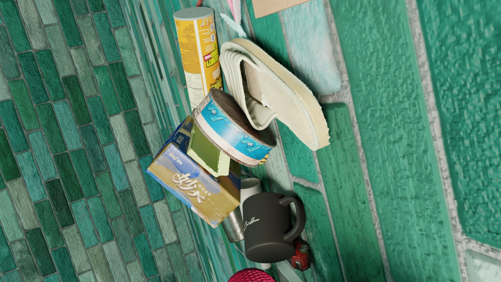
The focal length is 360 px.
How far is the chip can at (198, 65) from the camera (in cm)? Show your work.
Opposite edges: (178, 10), (196, 107)
Real size across the view ≈ 19.7 cm
Size in the image = √((196 − 178)² + (107 − 10)²) = 99 px
Depth = focal length × real size / size in the image = 360 × 19.7 / 99 = 71.6 cm
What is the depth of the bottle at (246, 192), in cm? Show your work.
Opposite edges: (251, 177), (261, 268)
Real size across the view ≈ 18.8 cm
Size in the image = √((261 − 251)² + (268 − 177)²) = 92 px
Depth = focal length × real size / size in the image = 360 × 18.8 / 92 = 73.6 cm
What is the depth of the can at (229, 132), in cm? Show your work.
Opposite edges: (201, 101), (264, 156)
Real size across the view ≈ 12.7 cm
Size in the image = √((264 − 201)² + (156 − 101)²) = 84 px
Depth = focal length × real size / size in the image = 360 × 12.7 / 84 = 54.4 cm
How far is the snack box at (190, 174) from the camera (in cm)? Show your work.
Opposite edges: (164, 143), (238, 205)
Real size across the view ≈ 18.2 cm
Size in the image = √((238 − 164)² + (205 − 143)²) = 97 px
Depth = focal length × real size / size in the image = 360 × 18.2 / 97 = 67.5 cm
